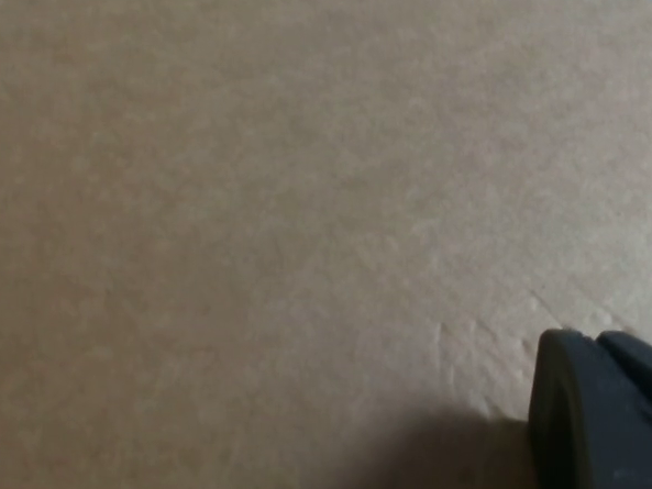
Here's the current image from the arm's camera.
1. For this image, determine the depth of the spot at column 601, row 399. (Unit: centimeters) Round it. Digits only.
9
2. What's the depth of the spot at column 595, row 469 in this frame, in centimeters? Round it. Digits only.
7
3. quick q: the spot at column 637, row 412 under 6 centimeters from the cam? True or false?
false
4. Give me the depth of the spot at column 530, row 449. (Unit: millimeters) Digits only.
115
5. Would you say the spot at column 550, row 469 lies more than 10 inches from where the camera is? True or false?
false
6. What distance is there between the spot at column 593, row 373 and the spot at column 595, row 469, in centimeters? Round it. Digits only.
3
